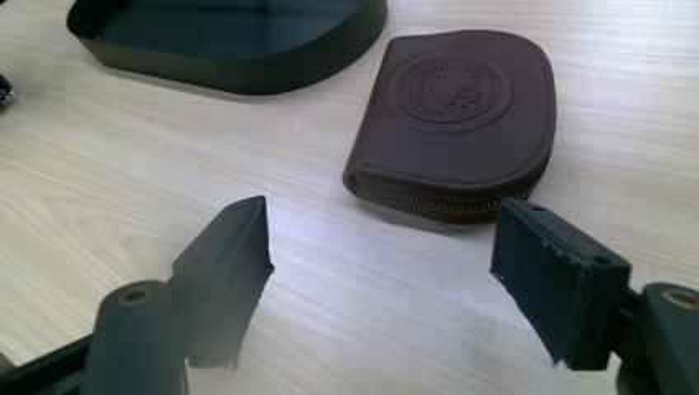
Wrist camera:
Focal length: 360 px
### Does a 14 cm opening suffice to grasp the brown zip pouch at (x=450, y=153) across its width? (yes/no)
Yes

